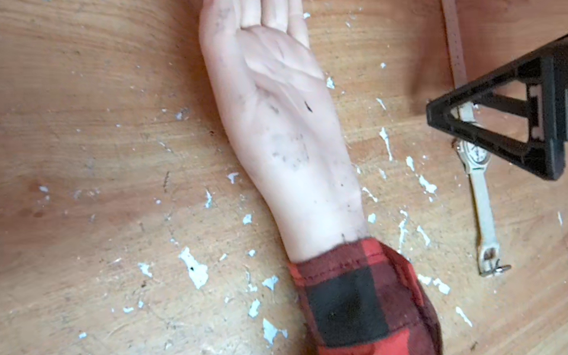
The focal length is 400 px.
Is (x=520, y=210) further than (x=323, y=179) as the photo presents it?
Yes

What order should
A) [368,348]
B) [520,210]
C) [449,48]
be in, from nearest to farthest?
1. [368,348]
2. [449,48]
3. [520,210]

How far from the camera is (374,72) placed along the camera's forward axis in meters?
0.279

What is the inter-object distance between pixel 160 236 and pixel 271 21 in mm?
120

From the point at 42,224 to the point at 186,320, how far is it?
0.260ft

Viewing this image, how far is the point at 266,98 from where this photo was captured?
0.174 meters

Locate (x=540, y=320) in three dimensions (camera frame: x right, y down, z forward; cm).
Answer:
(19.9, 10.5, 34.8)

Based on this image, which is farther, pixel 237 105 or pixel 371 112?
pixel 371 112

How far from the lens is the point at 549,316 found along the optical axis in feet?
1.164

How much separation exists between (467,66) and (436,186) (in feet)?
0.337

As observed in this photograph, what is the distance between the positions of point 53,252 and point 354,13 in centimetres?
22.9

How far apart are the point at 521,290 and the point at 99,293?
0.314 meters

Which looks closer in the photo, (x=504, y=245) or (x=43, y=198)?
(x=43, y=198)

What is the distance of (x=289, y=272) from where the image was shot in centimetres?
22.8

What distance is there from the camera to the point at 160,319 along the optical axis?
0.188m

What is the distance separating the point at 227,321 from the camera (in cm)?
20.6

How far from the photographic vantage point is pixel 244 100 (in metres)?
0.173

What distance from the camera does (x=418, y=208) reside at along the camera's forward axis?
28.8 cm

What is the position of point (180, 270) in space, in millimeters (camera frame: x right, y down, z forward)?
(-52, 43, 195)

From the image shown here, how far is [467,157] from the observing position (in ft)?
1.045

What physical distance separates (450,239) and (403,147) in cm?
7.2

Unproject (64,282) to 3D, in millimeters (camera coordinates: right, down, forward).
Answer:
(-96, 43, 167)

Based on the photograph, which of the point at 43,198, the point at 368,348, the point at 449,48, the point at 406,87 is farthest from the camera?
the point at 449,48
